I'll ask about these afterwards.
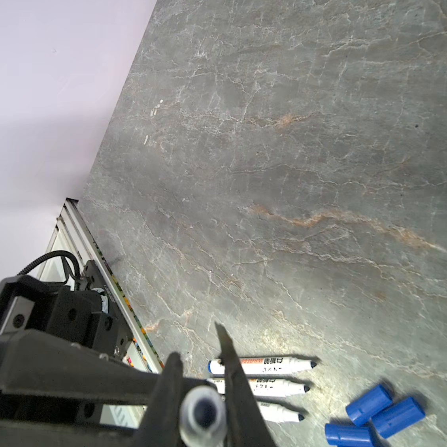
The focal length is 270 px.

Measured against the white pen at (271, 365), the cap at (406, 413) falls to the right in the image.
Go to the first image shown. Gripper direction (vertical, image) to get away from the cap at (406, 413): up.
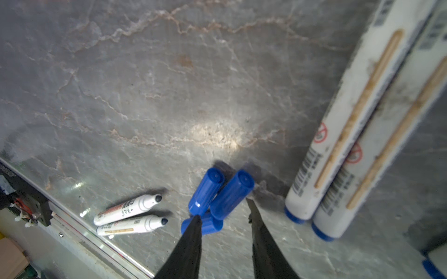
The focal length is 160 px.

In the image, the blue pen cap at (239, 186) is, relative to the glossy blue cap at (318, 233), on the left.
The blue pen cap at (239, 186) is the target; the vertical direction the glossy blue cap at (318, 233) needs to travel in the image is up.
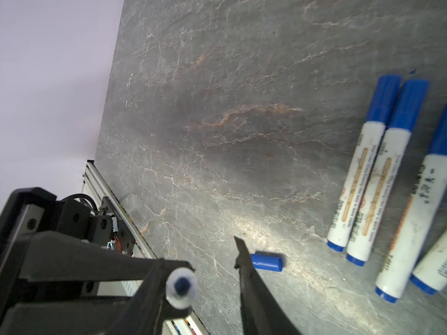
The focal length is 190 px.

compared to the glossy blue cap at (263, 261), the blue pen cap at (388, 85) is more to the right in this shot.
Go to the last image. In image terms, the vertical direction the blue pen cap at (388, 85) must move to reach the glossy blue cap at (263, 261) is down.
